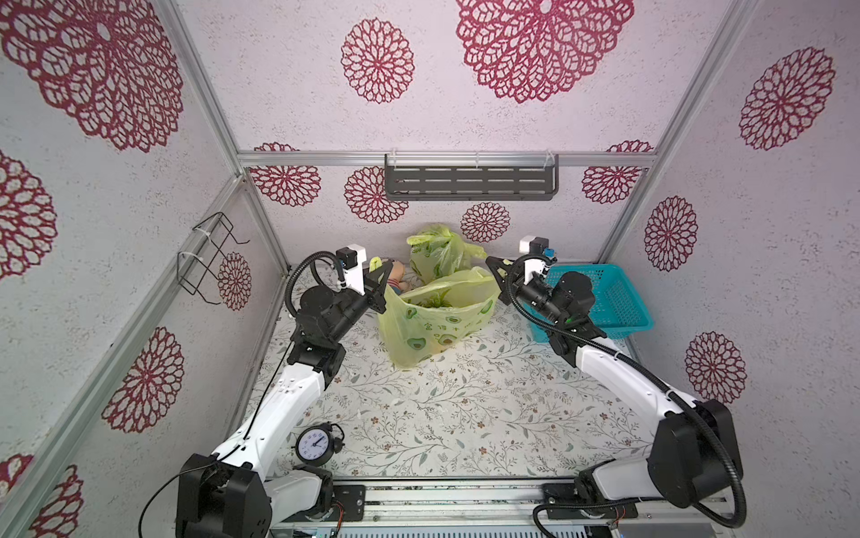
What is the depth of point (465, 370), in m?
0.972
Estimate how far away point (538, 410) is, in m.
0.898
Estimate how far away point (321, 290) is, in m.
0.566
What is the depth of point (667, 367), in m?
0.921
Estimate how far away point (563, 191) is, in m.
1.057
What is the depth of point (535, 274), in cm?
68.4
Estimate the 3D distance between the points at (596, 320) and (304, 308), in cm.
92.9
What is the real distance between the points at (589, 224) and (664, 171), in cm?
25.5
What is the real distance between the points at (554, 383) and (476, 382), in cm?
21.9
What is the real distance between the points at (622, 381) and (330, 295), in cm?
48.7
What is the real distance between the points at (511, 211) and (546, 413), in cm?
64.0
